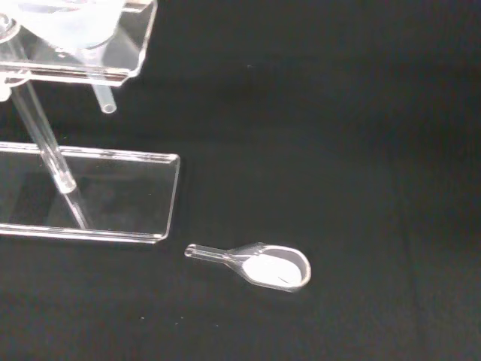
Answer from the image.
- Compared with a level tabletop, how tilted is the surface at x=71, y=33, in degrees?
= 70
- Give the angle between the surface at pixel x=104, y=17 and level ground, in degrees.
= 81
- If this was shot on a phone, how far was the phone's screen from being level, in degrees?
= 36
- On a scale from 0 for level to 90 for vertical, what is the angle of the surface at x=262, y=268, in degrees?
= 8
